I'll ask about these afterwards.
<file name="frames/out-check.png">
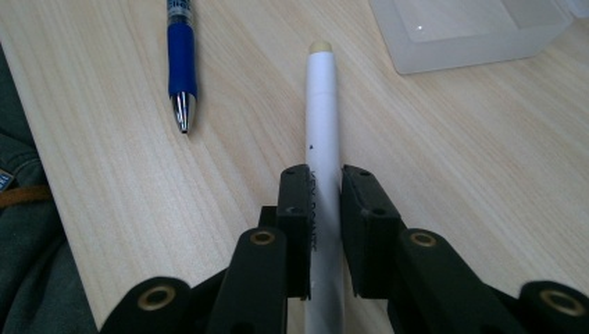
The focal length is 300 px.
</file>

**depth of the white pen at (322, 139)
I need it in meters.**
Approximately 0.098 meters.

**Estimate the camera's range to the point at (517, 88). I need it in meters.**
Approximately 0.135 meters.

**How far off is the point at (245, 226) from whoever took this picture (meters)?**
Approximately 0.112 meters.

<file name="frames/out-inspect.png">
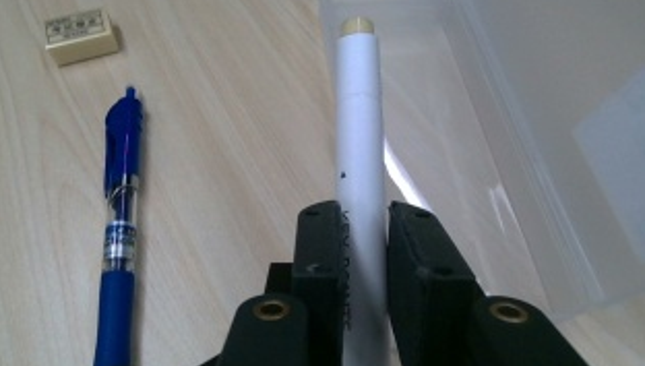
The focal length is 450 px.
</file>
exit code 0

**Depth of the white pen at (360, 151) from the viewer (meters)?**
Approximately 0.101 meters.

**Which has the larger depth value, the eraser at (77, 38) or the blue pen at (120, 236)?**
The eraser.

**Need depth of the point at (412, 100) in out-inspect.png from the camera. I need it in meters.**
Approximately 0.226 meters.

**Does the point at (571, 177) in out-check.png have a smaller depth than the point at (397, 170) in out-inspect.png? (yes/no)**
Yes.

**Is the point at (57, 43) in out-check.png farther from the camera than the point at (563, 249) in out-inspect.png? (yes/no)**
No.

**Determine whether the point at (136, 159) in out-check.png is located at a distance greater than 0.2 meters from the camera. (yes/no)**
No.

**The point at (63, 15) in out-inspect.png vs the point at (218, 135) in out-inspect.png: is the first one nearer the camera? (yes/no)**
No.

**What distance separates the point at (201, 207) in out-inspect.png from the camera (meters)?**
Approximately 0.190 meters.

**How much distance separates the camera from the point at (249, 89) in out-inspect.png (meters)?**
Approximately 0.225 meters.

